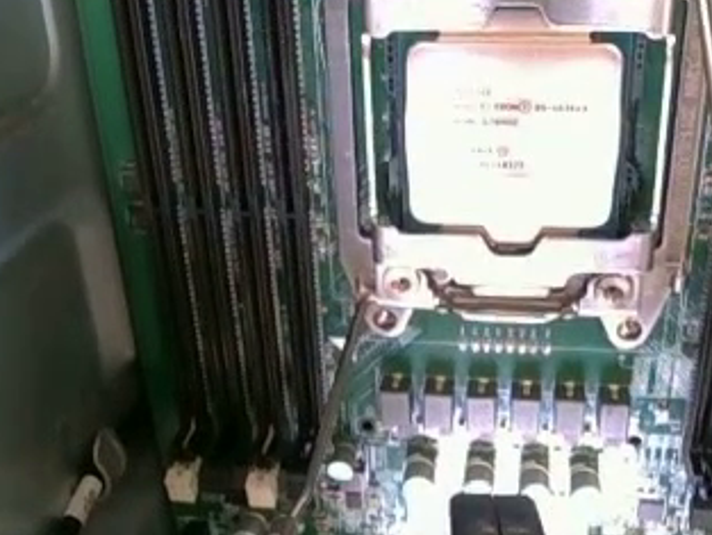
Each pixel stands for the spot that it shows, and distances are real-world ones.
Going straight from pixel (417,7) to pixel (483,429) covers 10 centimetres.
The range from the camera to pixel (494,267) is 19 centimetres.
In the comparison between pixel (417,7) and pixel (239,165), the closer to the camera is pixel (417,7).
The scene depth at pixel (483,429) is 22 centimetres.
